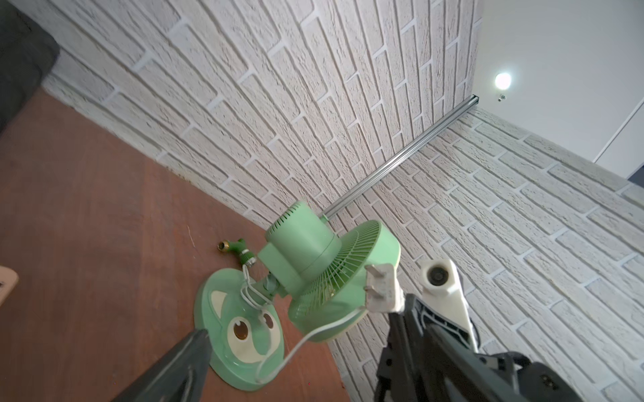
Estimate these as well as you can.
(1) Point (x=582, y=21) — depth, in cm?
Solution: 52.8 cm
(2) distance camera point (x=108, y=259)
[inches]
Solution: 11.4 in
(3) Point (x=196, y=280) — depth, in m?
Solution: 0.389 m
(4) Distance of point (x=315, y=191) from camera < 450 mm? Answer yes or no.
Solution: no
